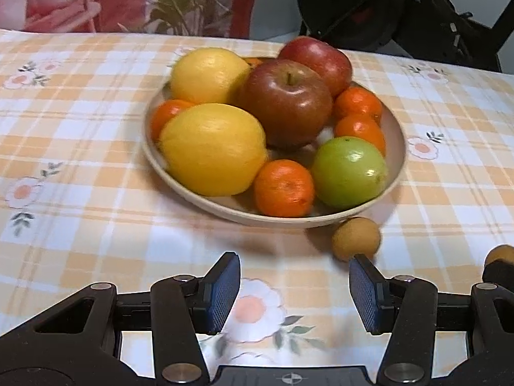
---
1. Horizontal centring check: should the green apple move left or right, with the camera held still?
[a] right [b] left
[b]
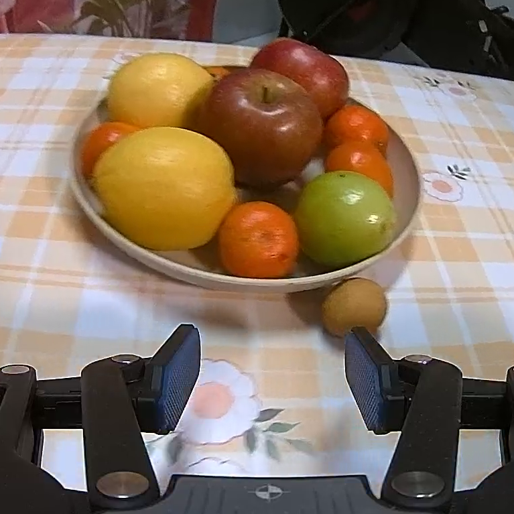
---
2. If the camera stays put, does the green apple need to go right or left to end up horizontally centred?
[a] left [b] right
[a]
